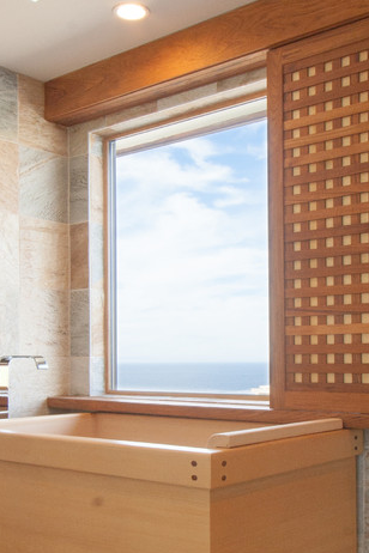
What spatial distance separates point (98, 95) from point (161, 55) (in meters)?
0.35

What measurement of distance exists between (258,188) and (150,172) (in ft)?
2.02

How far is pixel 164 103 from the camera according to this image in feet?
9.28

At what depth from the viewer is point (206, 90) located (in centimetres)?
270

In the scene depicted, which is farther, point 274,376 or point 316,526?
point 274,376

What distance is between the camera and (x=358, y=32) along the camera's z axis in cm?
212

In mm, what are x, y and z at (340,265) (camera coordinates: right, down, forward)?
(478, -32, 2101)

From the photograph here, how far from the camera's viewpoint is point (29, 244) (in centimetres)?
297

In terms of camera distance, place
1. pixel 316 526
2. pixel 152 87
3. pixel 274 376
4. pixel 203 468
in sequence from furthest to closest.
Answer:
pixel 152 87, pixel 274 376, pixel 316 526, pixel 203 468

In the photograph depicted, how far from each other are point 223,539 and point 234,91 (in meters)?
1.71

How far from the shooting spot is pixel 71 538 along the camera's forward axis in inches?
68.0

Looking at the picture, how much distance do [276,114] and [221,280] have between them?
710mm

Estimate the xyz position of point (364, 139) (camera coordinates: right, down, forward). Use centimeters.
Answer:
(54, -40, 209)

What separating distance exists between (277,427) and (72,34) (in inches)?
65.8

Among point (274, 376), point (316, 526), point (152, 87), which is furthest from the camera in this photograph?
point (152, 87)

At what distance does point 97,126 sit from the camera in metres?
3.09

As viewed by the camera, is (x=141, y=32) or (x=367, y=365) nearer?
(x=367, y=365)

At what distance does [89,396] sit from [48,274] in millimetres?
558

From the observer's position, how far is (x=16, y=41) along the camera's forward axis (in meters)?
2.71

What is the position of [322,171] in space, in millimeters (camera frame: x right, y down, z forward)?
(433, -321, 2181)

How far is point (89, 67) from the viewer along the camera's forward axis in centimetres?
292

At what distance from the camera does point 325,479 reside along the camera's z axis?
1852mm
